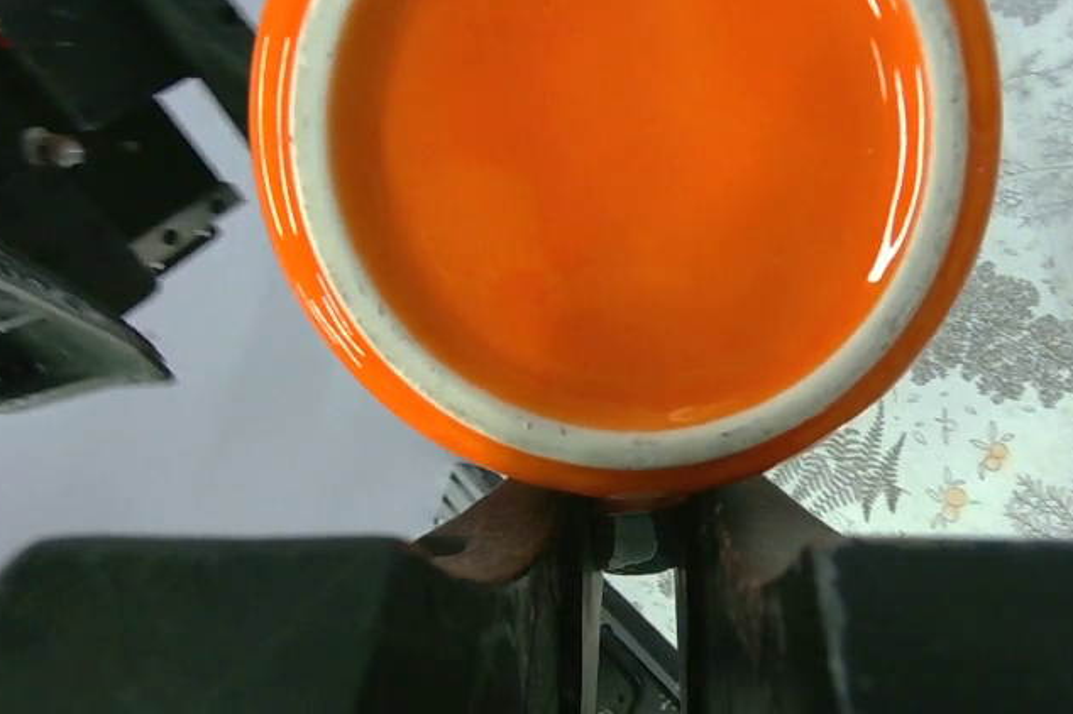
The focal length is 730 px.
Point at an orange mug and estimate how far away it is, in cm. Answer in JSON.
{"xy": [625, 114], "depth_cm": 8.2}
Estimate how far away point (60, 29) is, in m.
0.222
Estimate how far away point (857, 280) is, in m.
0.083
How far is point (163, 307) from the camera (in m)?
0.710
